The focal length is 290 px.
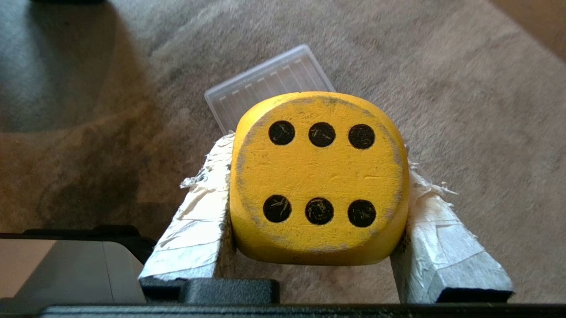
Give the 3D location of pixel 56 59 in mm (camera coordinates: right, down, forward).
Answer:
(-559, -253, 696)

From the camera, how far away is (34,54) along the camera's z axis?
2.293ft

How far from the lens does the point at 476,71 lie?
68.0 cm

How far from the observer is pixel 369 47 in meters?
0.69

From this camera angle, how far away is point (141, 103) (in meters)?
0.67

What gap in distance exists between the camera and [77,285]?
36.2 centimetres

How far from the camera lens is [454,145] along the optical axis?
0.65m

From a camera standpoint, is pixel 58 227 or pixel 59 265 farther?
pixel 58 227

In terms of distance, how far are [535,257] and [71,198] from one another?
103.7 centimetres

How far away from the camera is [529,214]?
2.040 feet

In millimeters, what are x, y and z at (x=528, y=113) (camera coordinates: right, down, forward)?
(582, -113, 661)

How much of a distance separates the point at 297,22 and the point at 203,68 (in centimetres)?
26.2

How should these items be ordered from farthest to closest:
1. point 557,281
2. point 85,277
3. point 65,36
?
1. point 65,36
2. point 557,281
3. point 85,277

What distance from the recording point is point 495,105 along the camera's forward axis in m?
0.67

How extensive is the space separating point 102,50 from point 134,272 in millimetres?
597

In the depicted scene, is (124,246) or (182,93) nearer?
(124,246)

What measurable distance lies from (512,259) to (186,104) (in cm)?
80.7

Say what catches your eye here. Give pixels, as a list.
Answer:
- yellow die (316, 176)
